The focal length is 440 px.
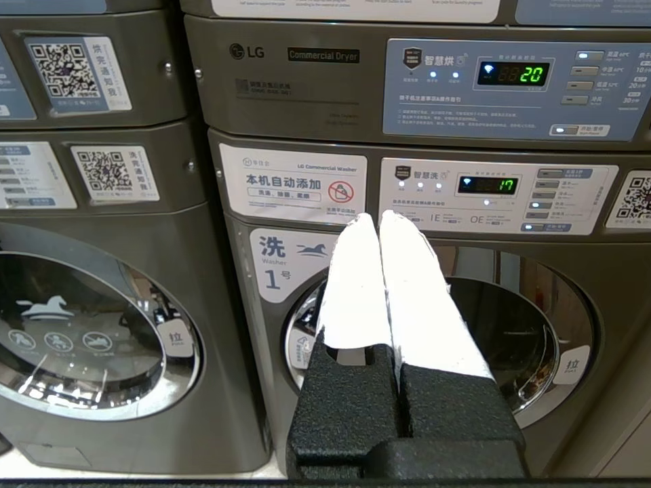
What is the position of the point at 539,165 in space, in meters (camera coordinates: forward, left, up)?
(0.511, -0.253, 0.093)

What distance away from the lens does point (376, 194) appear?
56.2 cm

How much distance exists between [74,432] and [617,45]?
49.43 inches

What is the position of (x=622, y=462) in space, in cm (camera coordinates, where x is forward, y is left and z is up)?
(92.6, -64.4, -47.5)

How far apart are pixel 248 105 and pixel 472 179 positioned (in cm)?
28.1

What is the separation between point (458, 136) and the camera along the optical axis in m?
0.497

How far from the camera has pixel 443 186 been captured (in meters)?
0.541

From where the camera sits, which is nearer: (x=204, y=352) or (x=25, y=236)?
(x=25, y=236)

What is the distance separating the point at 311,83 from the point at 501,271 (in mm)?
375

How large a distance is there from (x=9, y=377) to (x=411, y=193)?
0.908m

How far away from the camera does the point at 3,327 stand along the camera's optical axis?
33.48 inches

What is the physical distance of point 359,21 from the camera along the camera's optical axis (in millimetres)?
439

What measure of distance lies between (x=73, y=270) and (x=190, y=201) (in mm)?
258

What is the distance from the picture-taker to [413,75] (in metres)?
0.462

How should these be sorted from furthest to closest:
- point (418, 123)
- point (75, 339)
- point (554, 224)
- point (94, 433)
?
point (94, 433) → point (75, 339) → point (554, 224) → point (418, 123)

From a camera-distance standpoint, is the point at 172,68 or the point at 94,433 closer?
the point at 172,68

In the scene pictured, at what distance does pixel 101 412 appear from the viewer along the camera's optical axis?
975mm

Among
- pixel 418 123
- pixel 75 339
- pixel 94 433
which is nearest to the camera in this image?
pixel 418 123

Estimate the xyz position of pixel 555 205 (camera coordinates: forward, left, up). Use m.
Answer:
(0.544, -0.290, 0.048)

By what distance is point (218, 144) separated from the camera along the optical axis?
0.570 metres

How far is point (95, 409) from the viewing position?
38.26 inches

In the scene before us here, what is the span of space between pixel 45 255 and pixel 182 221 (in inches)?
9.57

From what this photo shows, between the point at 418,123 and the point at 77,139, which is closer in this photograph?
the point at 418,123
